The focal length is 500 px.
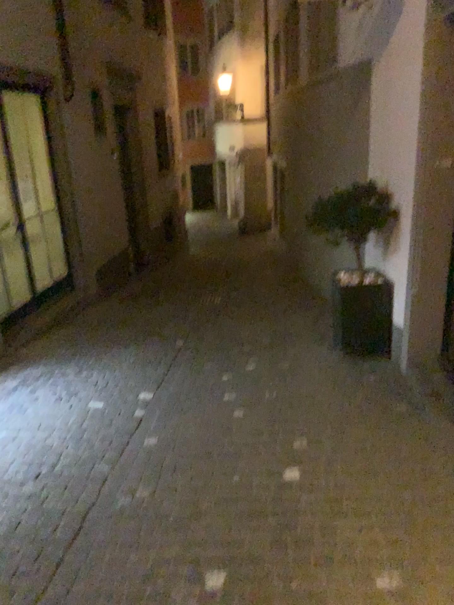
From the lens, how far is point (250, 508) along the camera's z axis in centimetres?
250

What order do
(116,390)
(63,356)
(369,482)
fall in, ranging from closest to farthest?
(369,482)
(116,390)
(63,356)

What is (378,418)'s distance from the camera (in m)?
3.40

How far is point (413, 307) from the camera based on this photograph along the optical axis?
11.9 ft

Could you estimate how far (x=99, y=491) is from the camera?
2748 mm

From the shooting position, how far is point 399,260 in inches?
145

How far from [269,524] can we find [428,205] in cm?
231

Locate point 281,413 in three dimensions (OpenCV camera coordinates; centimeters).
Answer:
(40, 85, 365)

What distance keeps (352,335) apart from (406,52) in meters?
2.23

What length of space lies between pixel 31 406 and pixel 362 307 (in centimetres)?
276

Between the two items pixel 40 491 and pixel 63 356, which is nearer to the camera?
pixel 40 491

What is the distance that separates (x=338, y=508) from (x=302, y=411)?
47.0 inches

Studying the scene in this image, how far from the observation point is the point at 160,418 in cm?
366

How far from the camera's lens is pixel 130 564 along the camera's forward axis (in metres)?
2.17

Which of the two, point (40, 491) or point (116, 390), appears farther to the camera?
point (116, 390)

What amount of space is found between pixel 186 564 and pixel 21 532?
849 mm

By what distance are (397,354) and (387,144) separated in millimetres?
1688

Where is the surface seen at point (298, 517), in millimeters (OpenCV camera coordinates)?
(345, 1064, 2412)

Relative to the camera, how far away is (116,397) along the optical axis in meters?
3.89

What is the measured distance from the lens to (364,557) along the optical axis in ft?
6.97

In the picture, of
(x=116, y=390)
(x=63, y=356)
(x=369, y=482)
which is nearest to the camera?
(x=369, y=482)

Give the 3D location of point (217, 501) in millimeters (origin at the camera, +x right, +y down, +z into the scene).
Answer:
(-43, 1053, 2580)
